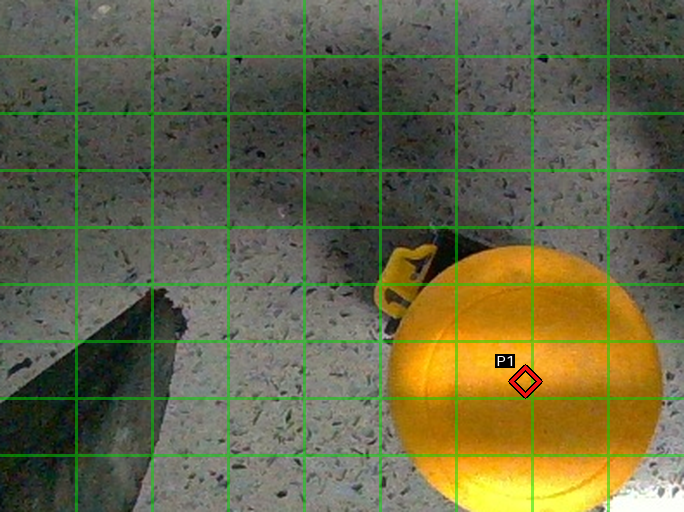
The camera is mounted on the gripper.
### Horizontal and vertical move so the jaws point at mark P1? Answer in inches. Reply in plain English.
Relative to where the gripper currently aims, mark P1 lies 0.4 inches right and 0.1 inches down.

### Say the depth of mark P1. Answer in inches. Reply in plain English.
Mark P1 lies at roughly 3.7 inches from the camera.

